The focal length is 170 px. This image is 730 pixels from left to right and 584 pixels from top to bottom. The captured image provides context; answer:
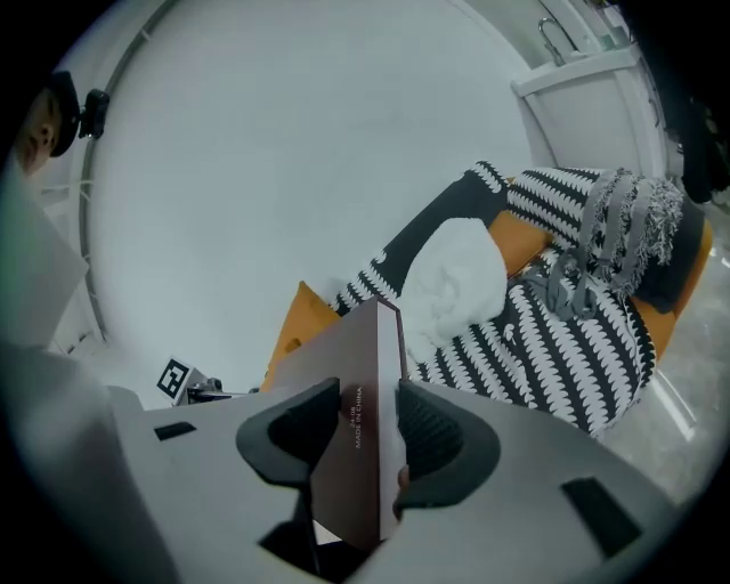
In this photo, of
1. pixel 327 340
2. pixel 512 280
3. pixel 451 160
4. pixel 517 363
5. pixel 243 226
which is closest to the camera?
pixel 327 340

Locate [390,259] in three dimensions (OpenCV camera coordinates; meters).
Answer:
(0.072, -0.130, 0.604)

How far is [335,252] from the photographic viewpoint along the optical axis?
0.65 m

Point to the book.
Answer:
(331, 416)

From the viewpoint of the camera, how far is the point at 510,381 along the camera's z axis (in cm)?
29.3

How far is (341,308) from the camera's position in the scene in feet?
2.25

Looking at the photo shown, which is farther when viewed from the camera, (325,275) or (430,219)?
(325,275)

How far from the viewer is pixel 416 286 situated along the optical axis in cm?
55.8

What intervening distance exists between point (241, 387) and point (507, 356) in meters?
1.59

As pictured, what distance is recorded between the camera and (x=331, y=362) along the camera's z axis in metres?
0.13

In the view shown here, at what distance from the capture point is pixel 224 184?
47.3cm

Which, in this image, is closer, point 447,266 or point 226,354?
point 447,266

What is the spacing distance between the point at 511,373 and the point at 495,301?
193 millimetres

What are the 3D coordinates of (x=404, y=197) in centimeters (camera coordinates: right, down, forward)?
(12.3, -35.5, 56.9)

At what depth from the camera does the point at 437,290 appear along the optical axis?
0.52 m

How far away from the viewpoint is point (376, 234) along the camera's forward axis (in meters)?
0.63

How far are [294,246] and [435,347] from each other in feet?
2.04

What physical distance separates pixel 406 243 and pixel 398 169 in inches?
10.57
